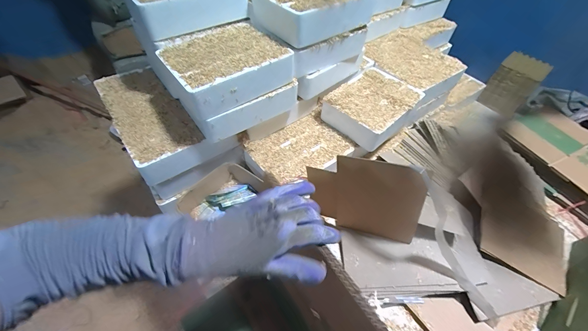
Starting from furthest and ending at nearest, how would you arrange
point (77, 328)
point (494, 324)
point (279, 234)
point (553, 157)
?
point (77, 328), point (553, 157), point (494, 324), point (279, 234)

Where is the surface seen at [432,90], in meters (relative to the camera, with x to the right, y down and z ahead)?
(0.418, -0.226, 0.799)

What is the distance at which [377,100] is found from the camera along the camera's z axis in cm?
72.2

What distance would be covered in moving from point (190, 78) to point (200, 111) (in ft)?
0.202

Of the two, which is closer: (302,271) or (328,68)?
(302,271)

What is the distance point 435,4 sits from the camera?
977 mm

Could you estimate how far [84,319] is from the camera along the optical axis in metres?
1.246

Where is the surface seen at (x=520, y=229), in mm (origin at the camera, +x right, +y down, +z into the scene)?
(567, 160, 664)

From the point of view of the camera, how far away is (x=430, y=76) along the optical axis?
806 mm

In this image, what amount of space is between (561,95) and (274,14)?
2.608 metres

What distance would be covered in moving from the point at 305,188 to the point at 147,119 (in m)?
0.489

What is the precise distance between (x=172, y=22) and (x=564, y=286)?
1131 mm

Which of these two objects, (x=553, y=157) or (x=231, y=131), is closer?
(x=231, y=131)

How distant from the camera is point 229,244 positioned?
268 mm

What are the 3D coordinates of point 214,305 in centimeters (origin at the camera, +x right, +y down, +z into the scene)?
(-14.9, 26.1, 49.7)

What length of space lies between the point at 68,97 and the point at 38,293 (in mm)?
2630

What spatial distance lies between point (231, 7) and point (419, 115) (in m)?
0.647

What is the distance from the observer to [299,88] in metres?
0.661

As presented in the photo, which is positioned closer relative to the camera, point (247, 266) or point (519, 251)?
point (247, 266)

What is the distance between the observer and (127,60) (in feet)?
6.642

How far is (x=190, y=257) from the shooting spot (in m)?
0.270

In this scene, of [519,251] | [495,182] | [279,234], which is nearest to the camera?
[279,234]

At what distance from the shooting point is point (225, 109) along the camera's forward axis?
0.550 metres
